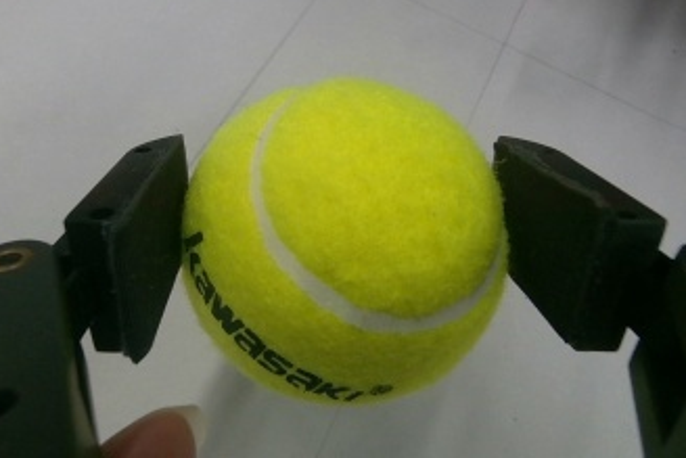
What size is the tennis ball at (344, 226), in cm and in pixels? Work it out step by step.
Real span: about 6.4 cm
Opposite edges: (344, 80), (344, 402)
Apparent span = 402 - 80 = 322 px
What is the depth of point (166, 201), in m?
0.093
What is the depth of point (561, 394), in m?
0.164
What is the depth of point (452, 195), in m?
0.084
